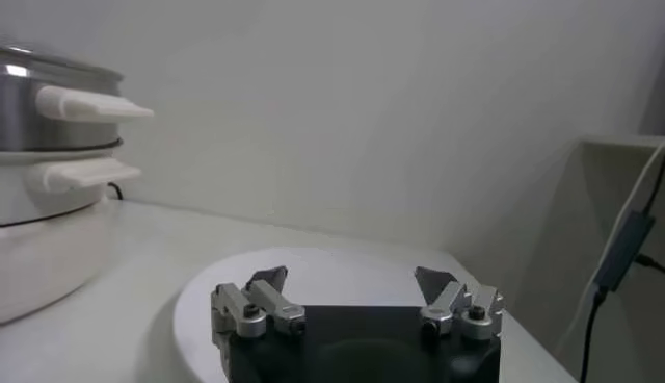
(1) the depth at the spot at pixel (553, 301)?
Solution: That's 743 mm.
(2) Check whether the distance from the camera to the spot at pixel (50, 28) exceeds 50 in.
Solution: nope
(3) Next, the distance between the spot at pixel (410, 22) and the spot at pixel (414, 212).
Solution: Best guess: 351 mm.
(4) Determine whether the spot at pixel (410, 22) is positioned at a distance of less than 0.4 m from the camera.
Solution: nope
